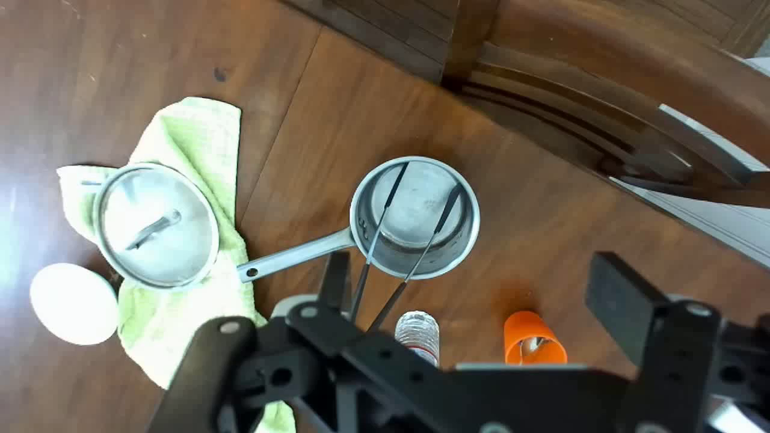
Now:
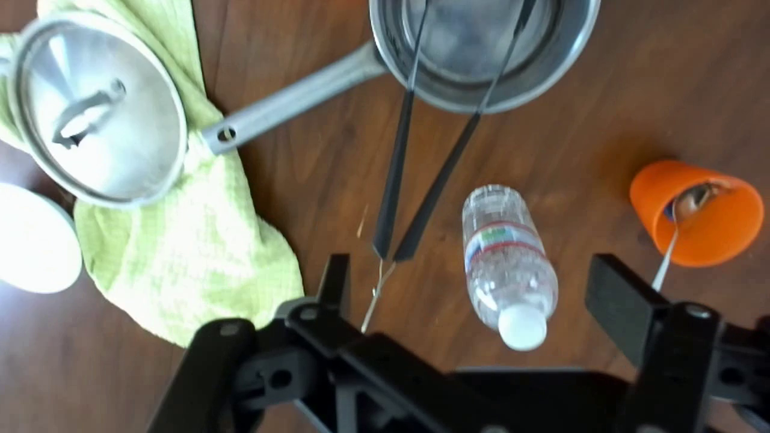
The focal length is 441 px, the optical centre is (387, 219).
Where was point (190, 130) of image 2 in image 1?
[220, 249]
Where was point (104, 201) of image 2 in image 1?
[144, 284]
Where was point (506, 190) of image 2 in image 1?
[426, 315]
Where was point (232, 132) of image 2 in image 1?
[255, 270]
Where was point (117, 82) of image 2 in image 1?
[176, 212]
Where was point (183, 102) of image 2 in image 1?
[219, 230]
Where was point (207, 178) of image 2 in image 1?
[224, 281]
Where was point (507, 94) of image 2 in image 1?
[425, 268]
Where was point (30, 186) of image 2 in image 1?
[87, 264]
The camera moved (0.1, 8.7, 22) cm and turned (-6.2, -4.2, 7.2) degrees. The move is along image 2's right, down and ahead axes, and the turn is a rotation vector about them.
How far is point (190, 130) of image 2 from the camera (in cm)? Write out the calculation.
Same point in image 1: (220, 249)
Lens distortion: small
With the camera's turn undone = (220, 249) rotated by (6.2, 4.2, -7.2) degrees = (258, 219)
Shift in y = 219 − 130 = 89 px
Pixels from centre = 219 − 219 = 0 px
Depth = (focal length × move down − pixels from centre × move ahead) / shift = (441 × 8.7 − 0 × 22) / 89 = (3836.7 − 0) / 89 = 3836.7 / 89 = 43.1 cm
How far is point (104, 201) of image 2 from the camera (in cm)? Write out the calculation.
Same point in image 1: (144, 284)
Lens distortion: small
With the camera's turn undone = (144, 284) rotated by (6.2, 4.2, -7.2) degrees = (194, 261)
Shift in x = 194 − 104 = 90 px
Pixels from centre = 194 − 387 = -193 px
Depth = (focal length × move right − pixels from centre × move ahead) / shift = (441 × 0.1 − (-193) × 22) / 90 = (44.1 − (-4246)) / 90 = 4290.1 / 90 = 47.7 cm
